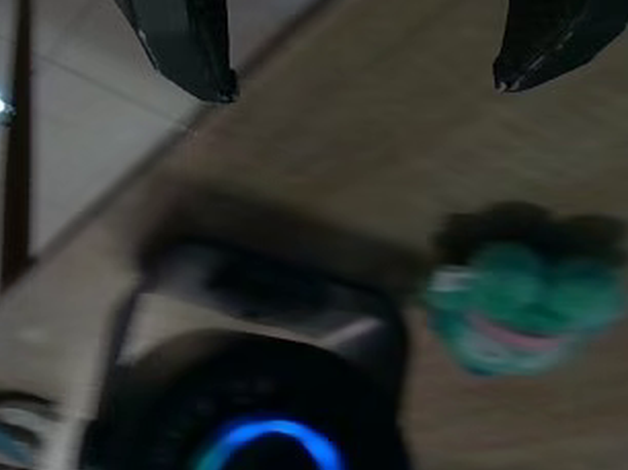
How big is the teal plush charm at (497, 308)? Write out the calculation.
True size ≈ 7.4 cm
Edges: (427, 308), (624, 308)
Size in the image = 624 − 427 = 197 px
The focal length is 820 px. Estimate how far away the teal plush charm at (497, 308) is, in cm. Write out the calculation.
Depth = focal length × true size / size in the image = 820 × 7.4 / 197 = 30.8 cm
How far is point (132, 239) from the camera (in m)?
0.35
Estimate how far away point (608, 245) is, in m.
0.33
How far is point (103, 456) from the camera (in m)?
0.26
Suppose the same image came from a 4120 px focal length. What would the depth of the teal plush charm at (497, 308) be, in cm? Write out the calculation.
Depth = focal length × true size / size in the image = 4120 × 7.4 / 197 = 154.8 cm
